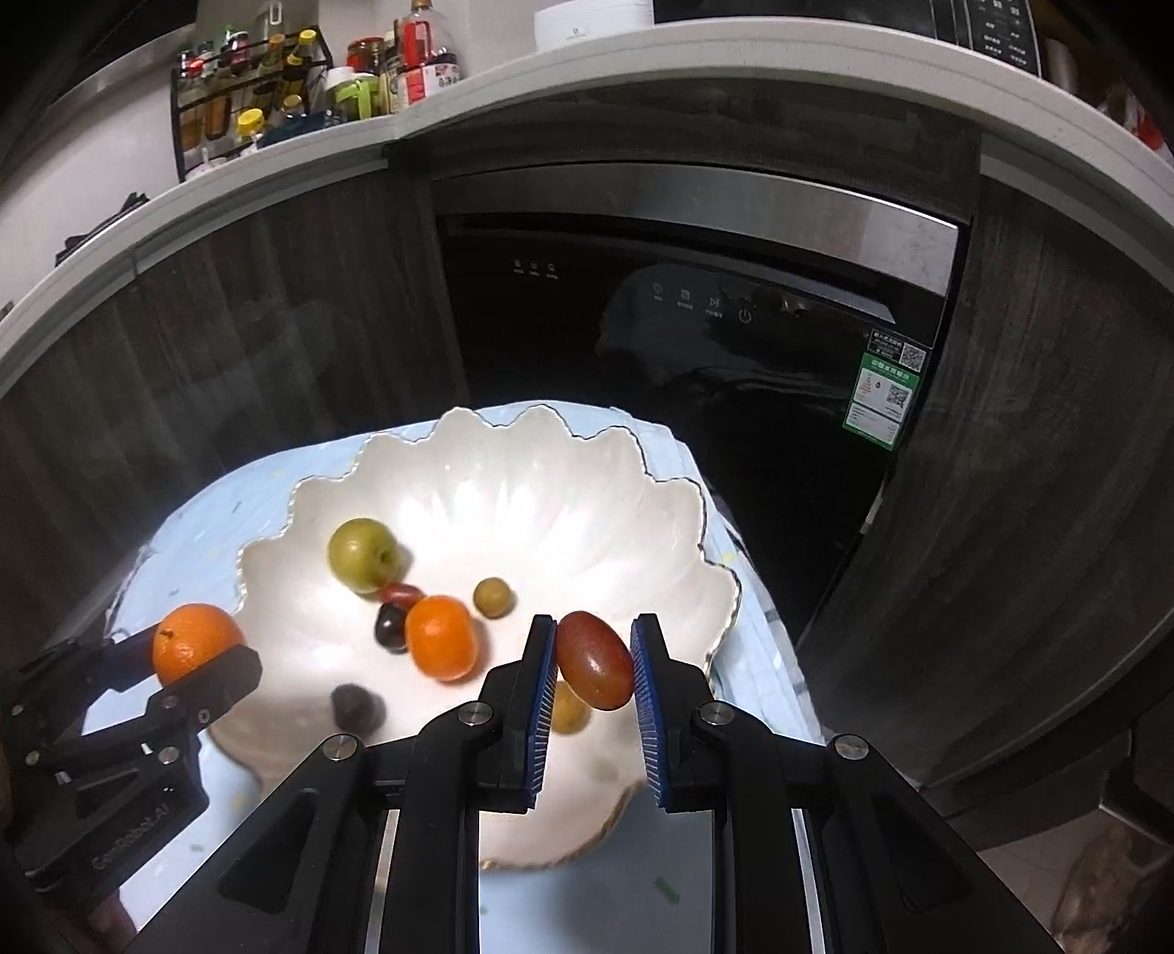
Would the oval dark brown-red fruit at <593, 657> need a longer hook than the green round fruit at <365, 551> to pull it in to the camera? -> no
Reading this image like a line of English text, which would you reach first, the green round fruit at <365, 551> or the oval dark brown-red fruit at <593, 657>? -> the green round fruit
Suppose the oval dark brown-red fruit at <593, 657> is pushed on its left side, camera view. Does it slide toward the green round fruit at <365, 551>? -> no
